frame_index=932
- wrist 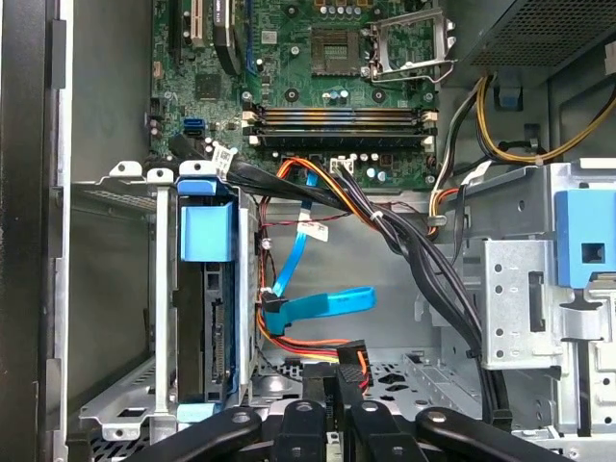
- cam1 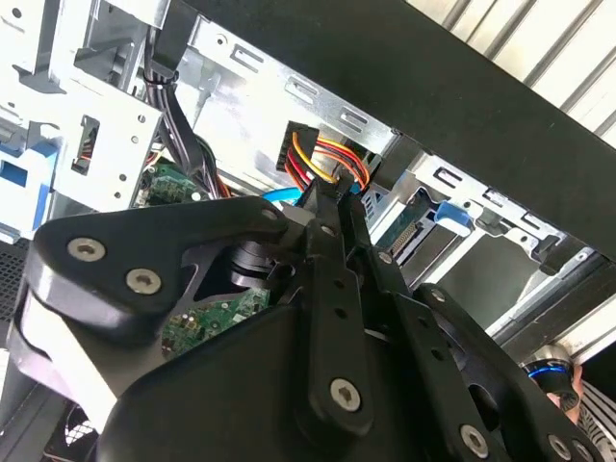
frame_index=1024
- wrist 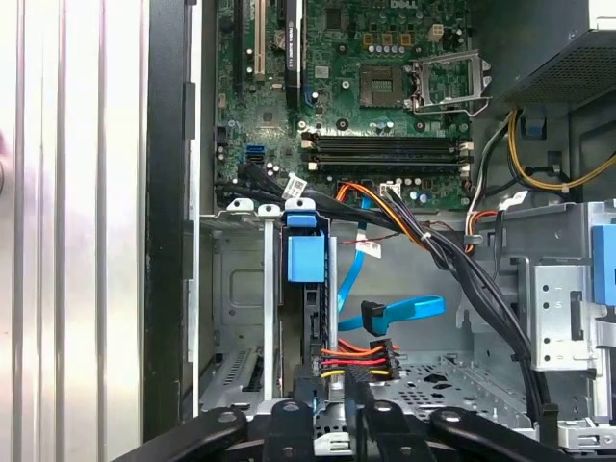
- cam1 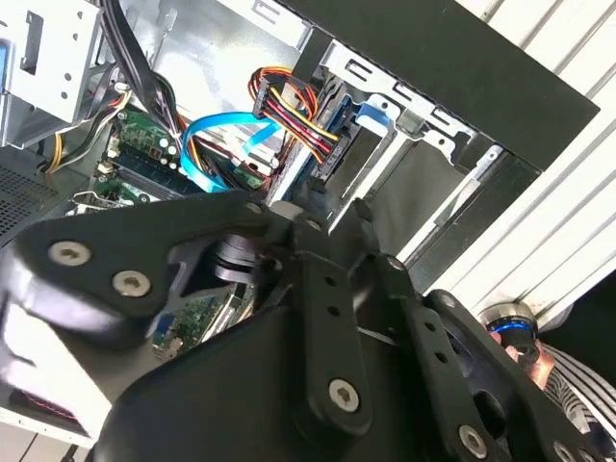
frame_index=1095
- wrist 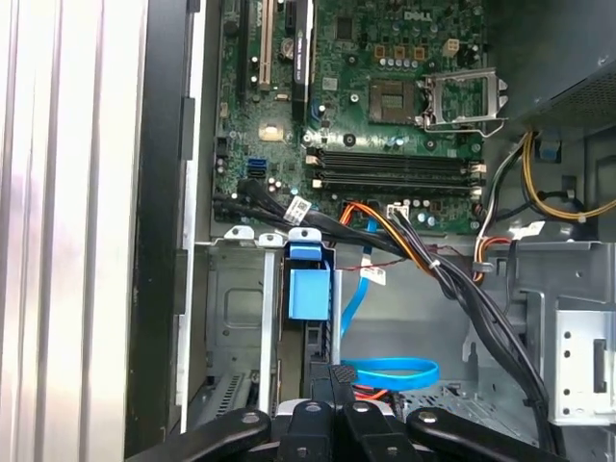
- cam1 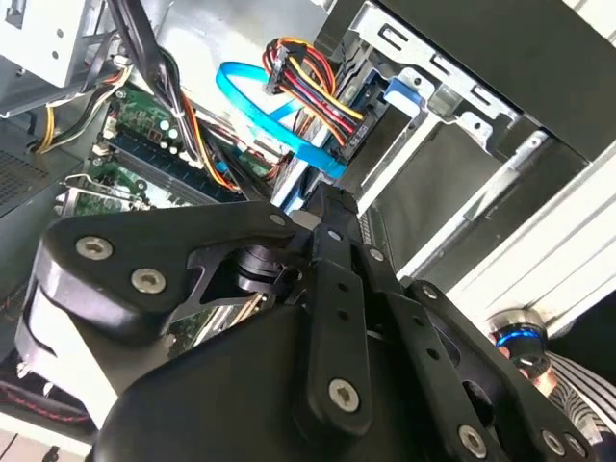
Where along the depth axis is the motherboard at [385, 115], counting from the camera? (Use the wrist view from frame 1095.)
Approximately 13.7 in

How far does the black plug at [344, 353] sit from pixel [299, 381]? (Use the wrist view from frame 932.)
Approximately 4.0 in

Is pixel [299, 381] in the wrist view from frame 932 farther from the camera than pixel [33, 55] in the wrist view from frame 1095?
No

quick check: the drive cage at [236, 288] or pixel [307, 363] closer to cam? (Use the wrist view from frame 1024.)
Pixel [307, 363]

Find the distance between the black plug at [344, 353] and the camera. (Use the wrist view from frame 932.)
Approximately 7.2 in

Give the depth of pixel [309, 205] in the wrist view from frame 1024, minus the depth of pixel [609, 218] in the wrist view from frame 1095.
-4.5 in

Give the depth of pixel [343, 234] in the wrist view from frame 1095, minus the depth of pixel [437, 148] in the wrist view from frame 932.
-1.9 in

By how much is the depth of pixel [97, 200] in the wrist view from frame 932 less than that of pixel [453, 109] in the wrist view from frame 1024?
4.8 in

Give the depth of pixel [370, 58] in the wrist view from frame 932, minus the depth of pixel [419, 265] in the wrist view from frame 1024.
-2.2 in

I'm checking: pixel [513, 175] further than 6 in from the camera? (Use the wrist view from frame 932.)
Yes

